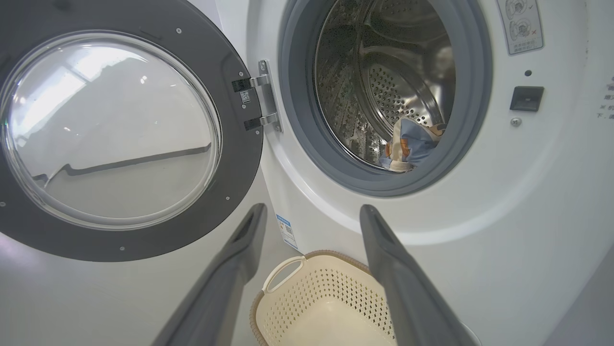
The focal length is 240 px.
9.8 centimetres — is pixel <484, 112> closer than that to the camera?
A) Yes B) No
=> B
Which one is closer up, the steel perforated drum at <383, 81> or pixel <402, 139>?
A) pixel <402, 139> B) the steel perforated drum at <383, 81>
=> A
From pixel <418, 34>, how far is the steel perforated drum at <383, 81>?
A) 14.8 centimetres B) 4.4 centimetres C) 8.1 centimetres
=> A
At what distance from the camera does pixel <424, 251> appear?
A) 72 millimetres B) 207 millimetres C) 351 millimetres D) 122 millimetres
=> C
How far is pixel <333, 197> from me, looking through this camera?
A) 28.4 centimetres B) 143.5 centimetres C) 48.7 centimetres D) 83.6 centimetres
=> C
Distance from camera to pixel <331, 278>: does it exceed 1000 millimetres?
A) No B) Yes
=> A
